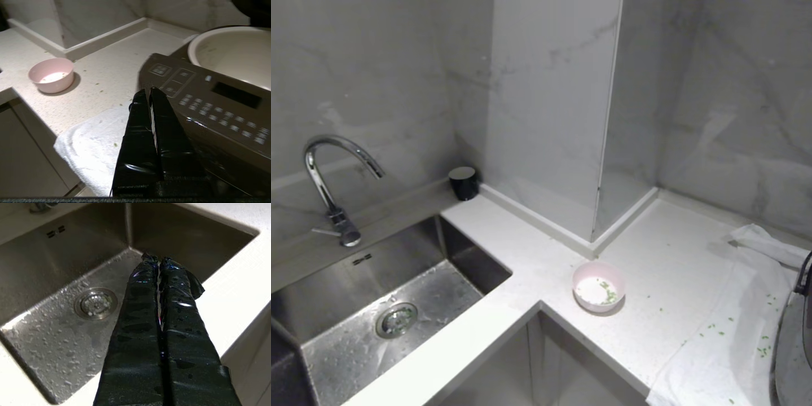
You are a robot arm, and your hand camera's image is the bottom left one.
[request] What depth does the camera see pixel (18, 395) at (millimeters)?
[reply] Around 341 millimeters.
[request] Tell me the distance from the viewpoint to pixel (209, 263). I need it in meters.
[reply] Around 0.710 meters.
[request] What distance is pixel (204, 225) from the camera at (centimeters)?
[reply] About 66.4 centimeters.
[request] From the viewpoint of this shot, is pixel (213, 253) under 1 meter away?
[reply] Yes
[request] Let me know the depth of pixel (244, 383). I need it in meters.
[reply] About 0.919 meters from the camera.
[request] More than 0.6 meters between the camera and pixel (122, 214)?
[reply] Yes
